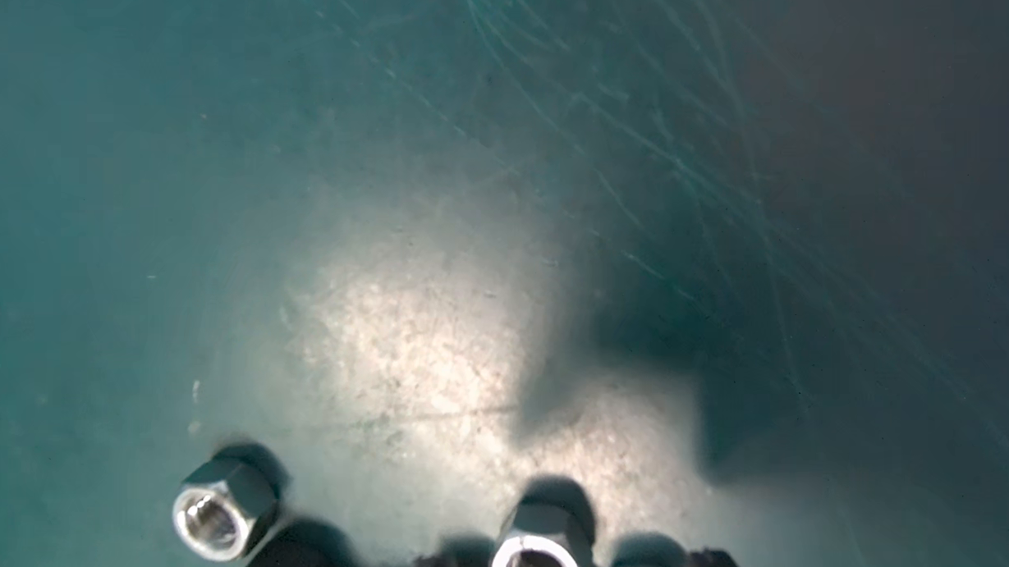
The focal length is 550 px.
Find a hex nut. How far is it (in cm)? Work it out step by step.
Position in the image: (223, 511)
Edge pixels: (183, 482), (262, 535)
Span in the image = √((262 - 183)² + (535 - 482)²) = 95 px
Physical span ≈ 2.0 cm
Distance from the camera = focal length · physical span / span in the image = 550 · 2.0 / 95 = 11.6 cm
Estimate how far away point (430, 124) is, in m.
0.100
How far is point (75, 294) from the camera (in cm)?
12.4
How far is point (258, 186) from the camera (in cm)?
10.9
